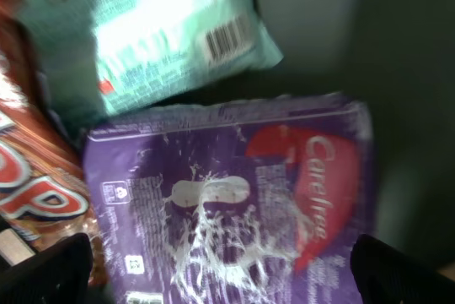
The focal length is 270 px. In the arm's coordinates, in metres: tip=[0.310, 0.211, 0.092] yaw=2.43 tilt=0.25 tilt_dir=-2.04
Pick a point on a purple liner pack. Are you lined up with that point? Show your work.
Purple liner pack: at (231, 182)
Spot straight below the gripper: (220, 223)
Offset right in the image ≈ 0.003 m
Offset up in the image ≈ 0.017 m
Image right, in the arm's axes = (cos(yaw), sin(yaw)) = (cos(2.43), sin(2.43)) = (-0.757, 0.653)
Image up, in the arm's axes = (-sin(yaw), cos(yaw)) = (-0.653, -0.757)
Move = offset right · image right + offset up · image up = 0.003 · (-0.757, 0.653) + 0.017 · (-0.653, -0.757) = (-0.013, -0.011) m
New position = tip + move = (0.310, 0.211) + (-0.013, -0.011) = (0.297, 0.200) m
Length of the move = √((-0.013)² + (-0.011)²) = 0.017 m
Lined up (within 0.02 m)? 0.017 < 0.02, so yes
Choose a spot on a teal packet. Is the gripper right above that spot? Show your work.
Teal packet: at (130, 51)
Spot straight below the gripper: (220, 223)
Offset right in the image ≈ -0.040 m
Offset up in the image ≈ 0.070 m
Image right, in the arm's axes = (cos(yaw), sin(yaw)) = (cos(2.43), sin(2.43)) = (-0.757, 0.653)
Image up, in the arm's axes = (-sin(yaw), cos(yaw)) = (-0.653, -0.757)
Move = offset right · image right + offset up · image up = -0.040 · (-0.757, 0.653) + 0.070 · (-0.653, -0.757) = (-0.015, -0.079) m
New position = tip + move = (0.310, 0.211) + (-0.015, -0.079) = (0.295, 0.132) m
Length of the move = √((-0.015)² + (-0.079)²) = 0.080 m
Lined up (within 0.02 m)? 0.080 ≥ 0.02, so no
